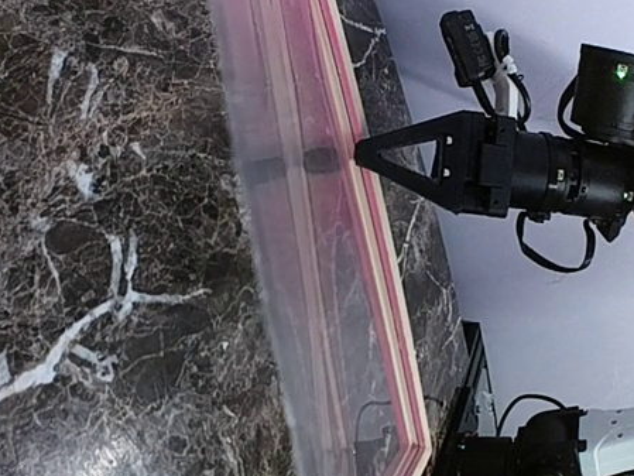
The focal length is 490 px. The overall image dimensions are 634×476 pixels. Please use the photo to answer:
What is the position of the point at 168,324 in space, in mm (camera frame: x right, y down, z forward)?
(-61, 35, 190)

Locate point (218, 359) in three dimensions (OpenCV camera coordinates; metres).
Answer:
(-0.045, 0.055, 0.213)

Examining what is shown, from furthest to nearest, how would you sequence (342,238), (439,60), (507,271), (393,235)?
(507,271) → (439,60) → (393,235) → (342,238)

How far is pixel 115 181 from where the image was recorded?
175mm

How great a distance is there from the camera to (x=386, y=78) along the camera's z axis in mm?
446

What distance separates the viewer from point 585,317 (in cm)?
56.9

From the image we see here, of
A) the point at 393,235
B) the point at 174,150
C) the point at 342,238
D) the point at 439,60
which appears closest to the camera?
the point at 174,150

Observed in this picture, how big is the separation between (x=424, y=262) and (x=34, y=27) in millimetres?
401

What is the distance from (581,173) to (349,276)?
175 millimetres

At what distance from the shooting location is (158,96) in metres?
0.20

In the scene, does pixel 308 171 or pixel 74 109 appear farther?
pixel 308 171

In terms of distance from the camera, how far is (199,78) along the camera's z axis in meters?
0.22

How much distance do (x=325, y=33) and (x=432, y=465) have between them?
40.7 centimetres

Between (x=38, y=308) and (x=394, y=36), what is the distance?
49.0 centimetres

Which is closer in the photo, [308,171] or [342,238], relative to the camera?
[308,171]

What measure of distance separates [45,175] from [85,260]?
0.03m

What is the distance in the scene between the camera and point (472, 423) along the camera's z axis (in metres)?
0.54

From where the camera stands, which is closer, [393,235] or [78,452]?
[78,452]

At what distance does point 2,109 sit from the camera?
134 millimetres

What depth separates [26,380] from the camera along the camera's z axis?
13.2 cm

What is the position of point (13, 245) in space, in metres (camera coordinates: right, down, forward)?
(-0.098, 0.002, 0.136)

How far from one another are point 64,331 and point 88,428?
3.6 centimetres

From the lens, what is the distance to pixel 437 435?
45.7 centimetres
